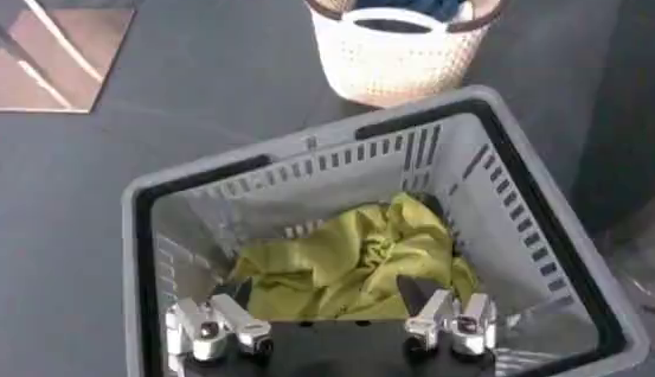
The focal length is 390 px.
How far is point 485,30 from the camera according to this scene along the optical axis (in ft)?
1.746

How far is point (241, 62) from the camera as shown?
77.8cm

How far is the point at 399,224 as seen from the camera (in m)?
0.557

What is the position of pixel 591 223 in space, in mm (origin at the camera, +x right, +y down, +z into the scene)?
(376, 50, 569)

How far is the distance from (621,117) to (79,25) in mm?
1081

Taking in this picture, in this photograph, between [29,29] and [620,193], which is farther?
[29,29]

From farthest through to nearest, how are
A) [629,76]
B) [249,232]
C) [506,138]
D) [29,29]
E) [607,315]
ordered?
[29,29] → [629,76] → [249,232] → [506,138] → [607,315]

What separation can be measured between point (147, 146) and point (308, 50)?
1.180ft

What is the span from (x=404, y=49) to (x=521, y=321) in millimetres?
374

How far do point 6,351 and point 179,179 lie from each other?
39.4 centimetres

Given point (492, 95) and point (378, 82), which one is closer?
point (492, 95)

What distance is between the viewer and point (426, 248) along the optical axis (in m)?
0.512

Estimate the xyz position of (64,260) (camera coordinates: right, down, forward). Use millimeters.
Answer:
(-412, 112, 589)

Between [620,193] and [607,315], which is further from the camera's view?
[620,193]

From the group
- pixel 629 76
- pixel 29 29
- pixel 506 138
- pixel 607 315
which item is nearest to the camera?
pixel 607 315

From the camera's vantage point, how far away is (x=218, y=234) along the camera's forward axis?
511 millimetres

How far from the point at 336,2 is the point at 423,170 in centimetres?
34.1

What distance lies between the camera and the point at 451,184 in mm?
533

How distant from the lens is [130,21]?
0.854m

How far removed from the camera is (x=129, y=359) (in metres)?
0.326

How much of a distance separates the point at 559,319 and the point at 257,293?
0.347 m

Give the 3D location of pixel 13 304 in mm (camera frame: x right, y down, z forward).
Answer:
(-471, 173, 559)

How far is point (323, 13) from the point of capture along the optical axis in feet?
1.733
